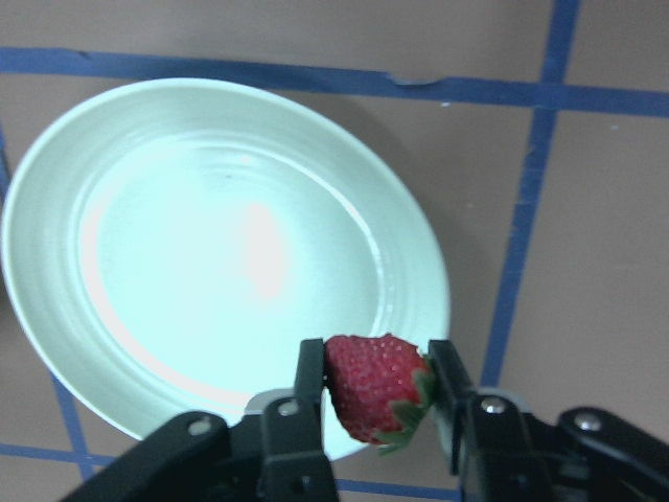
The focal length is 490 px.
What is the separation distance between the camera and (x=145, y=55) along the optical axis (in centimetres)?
19.7

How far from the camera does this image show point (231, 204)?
21.7 cm

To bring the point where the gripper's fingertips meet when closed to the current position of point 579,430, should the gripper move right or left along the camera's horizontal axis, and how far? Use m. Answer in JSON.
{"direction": "right", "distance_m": 0.038}

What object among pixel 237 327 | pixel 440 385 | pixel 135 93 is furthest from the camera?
pixel 237 327

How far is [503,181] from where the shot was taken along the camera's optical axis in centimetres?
21.0

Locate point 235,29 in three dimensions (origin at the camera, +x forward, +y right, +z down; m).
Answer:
(0.191, -0.042, -0.086)

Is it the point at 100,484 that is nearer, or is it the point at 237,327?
the point at 100,484

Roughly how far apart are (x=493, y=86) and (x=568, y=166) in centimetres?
4.7

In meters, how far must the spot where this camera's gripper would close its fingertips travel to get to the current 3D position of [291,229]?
0.085

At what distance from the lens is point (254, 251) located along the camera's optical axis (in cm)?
22.7

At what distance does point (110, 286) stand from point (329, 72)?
146 millimetres

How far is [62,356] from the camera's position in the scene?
23.9 cm

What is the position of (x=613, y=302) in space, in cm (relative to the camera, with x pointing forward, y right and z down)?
(23.2, 12.9, 2.5)

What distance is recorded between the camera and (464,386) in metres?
0.123

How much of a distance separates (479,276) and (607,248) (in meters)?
0.058

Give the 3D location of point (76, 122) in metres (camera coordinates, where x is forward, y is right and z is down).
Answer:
(0.186, -0.101, -0.048)

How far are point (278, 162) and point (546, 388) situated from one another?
0.181 m

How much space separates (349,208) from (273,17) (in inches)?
3.19

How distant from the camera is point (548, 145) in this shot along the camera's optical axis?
202mm

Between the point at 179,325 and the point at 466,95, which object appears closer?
the point at 466,95

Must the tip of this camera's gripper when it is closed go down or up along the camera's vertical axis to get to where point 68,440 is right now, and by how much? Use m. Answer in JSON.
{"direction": "down", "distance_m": 0.080}

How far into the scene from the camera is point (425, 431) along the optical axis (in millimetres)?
277

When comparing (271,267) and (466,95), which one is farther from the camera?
(271,267)

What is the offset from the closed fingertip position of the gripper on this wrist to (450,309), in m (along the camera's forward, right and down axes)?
(0.081, 0.041, -0.009)

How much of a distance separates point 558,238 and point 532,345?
0.195 ft

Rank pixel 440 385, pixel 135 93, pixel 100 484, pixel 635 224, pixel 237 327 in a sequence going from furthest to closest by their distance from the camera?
pixel 237 327 > pixel 635 224 > pixel 135 93 > pixel 440 385 > pixel 100 484

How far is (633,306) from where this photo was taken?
23.2cm
